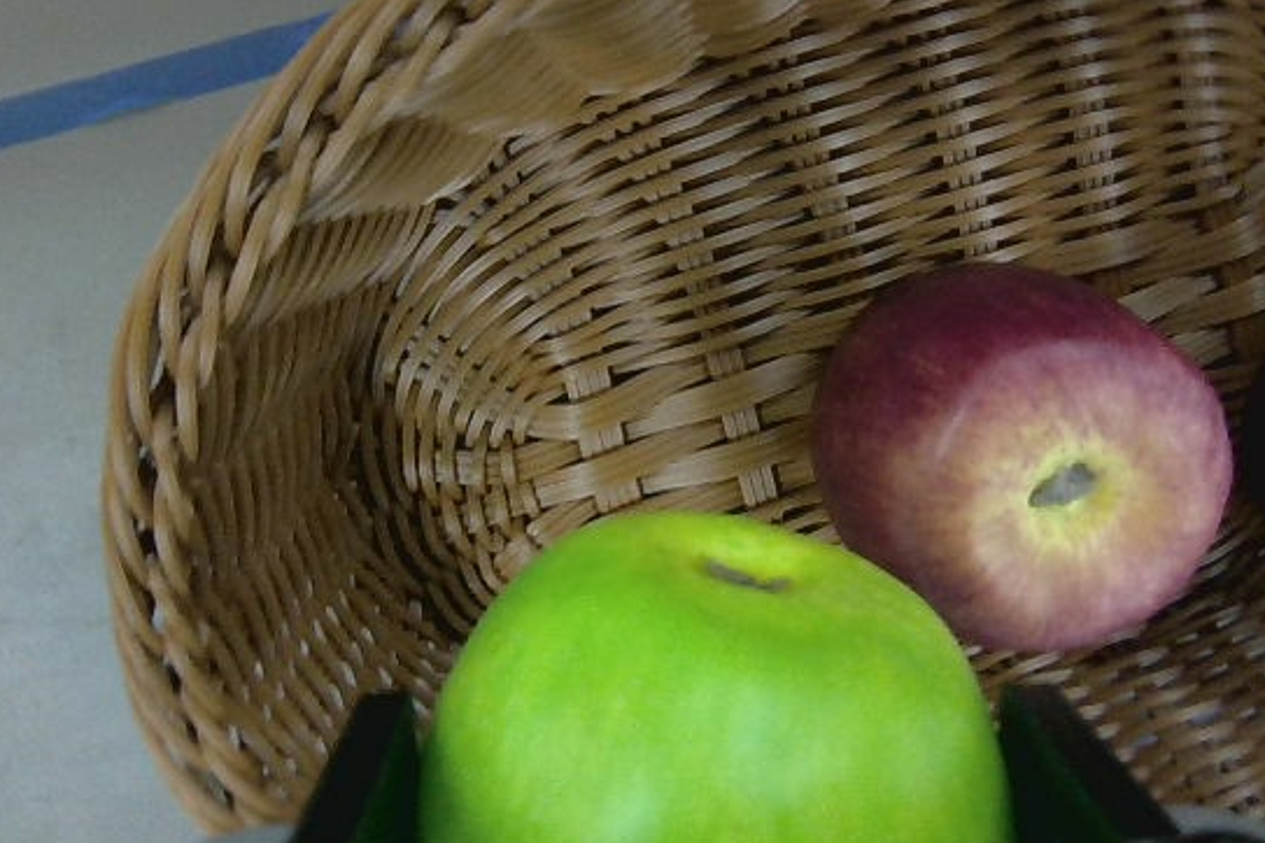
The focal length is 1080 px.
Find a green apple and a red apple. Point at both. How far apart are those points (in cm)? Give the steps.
Green apple: pixel (711, 730), depth ≈ 13.3 cm
Red apple: pixel (1026, 450), depth ≈ 19.0 cm
Gap across the image ≈ 6.6 cm
Depth gap = 19.0 - 13.3 = 5.7 cm
Straight-line distance = √(gap across the image² + depth gap²) = √(6.6² + 5.7²) = 8.7 cm
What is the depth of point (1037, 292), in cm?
20.2
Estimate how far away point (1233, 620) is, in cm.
27.7
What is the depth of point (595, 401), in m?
0.249
